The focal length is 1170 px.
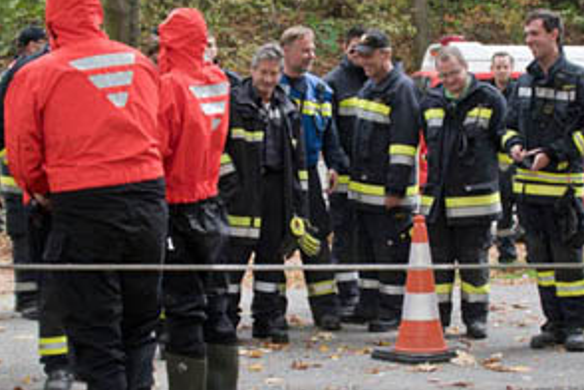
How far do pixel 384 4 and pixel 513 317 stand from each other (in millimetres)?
15086

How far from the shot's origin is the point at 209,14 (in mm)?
22899

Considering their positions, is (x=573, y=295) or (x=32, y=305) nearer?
(x=573, y=295)

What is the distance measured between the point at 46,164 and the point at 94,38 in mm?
622

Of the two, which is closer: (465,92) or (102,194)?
(102,194)

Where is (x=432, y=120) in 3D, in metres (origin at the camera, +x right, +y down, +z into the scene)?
(1.09, -0.58, 9.09)

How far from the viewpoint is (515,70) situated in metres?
13.8

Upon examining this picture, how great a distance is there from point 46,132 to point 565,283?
464 centimetres

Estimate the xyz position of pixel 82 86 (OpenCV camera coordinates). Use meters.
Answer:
(-0.94, -0.49, 5.40)

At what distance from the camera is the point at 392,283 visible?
31.5ft

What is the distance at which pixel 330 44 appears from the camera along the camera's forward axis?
77.4ft

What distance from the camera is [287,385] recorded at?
764 cm

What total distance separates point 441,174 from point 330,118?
1.14 m

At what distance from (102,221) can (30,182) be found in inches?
17.2

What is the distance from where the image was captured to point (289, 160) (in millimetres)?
8796

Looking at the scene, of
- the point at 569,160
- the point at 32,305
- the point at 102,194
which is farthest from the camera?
the point at 32,305

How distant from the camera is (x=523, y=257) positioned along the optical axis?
45.9 ft

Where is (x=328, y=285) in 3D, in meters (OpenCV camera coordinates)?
(0.30, 0.74, 9.64)

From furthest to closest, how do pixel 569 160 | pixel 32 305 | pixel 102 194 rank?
pixel 32 305
pixel 569 160
pixel 102 194

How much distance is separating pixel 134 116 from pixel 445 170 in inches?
157

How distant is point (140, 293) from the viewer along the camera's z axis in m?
5.63

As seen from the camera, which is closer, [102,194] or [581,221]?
[102,194]

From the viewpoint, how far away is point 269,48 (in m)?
8.53
